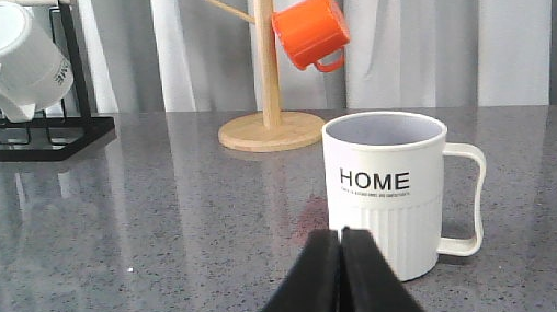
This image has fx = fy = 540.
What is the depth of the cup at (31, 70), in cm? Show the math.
Real size: about 11.1 cm
Edges: (31, 16), (31, 117)
Apparent size = 117 - 16 = 101 px
Depth = focal length * real size / apparent size = 540 * 11.1 / 101 = 59.3 cm
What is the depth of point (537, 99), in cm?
74.1
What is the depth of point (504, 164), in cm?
55.1
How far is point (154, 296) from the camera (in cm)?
35.6
